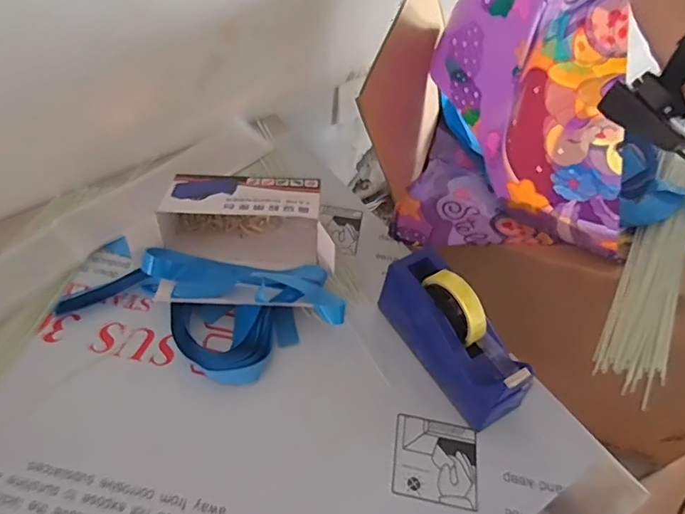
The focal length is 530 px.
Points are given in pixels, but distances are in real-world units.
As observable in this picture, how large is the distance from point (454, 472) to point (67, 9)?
73.2 cm

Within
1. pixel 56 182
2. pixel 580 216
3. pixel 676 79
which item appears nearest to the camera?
pixel 676 79

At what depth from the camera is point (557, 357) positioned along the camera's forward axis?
1077 millimetres

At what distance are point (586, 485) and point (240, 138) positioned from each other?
2.293ft

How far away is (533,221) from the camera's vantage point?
2.463 feet

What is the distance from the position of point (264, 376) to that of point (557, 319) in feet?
2.160

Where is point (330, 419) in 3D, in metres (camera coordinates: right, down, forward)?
(-0.014, 0.187, 0.612)

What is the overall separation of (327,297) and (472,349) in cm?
17.9

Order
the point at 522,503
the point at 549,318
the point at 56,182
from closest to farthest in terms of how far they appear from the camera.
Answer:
the point at 522,503 → the point at 56,182 → the point at 549,318

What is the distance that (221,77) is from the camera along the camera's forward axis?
2.751 feet

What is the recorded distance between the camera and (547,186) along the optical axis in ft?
2.248

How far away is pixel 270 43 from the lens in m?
0.862

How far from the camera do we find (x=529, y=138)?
0.673m

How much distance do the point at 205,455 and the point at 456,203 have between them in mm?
485

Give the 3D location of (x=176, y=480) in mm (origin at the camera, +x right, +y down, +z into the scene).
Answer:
(-180, 242, 566)

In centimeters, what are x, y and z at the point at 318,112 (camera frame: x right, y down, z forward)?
(-4.7, -27.6, 101.1)

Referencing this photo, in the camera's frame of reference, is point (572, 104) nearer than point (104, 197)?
Yes

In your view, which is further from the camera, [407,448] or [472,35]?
[472,35]

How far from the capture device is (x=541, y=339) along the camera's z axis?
3.569 ft

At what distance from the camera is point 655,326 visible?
2.160ft

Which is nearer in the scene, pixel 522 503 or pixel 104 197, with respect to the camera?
pixel 522 503

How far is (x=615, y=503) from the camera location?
59.8cm

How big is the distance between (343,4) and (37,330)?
69.2 cm
